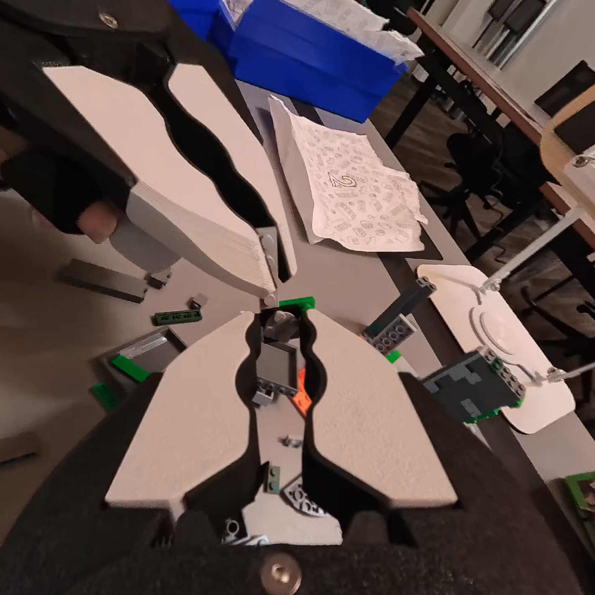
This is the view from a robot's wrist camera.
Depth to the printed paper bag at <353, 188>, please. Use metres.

around 0.470 metres

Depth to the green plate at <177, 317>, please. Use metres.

around 0.235 metres

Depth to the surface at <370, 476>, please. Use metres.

around 0.064 metres

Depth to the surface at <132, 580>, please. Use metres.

around 0.043 metres

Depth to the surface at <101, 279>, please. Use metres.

around 0.222 metres

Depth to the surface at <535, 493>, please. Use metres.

around 0.303 metres

